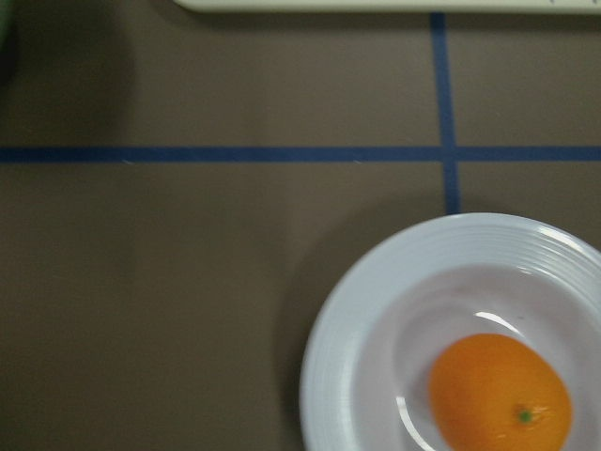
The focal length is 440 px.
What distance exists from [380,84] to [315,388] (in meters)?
0.20

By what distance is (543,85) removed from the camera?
30.1 centimetres

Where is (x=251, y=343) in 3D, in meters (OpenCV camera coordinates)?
(-0.033, 0.077, 0.291)

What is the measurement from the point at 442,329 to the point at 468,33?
0.20 metres

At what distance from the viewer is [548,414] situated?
239mm

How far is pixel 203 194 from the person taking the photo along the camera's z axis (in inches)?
11.68

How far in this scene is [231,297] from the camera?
0.960ft

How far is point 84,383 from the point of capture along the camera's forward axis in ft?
0.94

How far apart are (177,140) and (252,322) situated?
0.439 ft

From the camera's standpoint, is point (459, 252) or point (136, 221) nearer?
point (459, 252)

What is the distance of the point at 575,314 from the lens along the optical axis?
0.27m

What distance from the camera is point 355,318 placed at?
258 mm

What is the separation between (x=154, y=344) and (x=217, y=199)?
105 millimetres

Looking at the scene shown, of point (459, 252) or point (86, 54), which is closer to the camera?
point (459, 252)

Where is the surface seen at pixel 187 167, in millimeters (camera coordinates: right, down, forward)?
(-77, -41, 297)

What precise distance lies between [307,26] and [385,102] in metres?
0.07

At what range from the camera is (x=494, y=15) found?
303mm

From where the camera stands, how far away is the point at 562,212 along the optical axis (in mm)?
297

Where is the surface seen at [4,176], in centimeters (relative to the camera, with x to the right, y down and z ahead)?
(-20.1, -3.5, 29.5)

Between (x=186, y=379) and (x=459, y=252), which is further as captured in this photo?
(x=186, y=379)

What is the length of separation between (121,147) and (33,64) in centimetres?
8.4
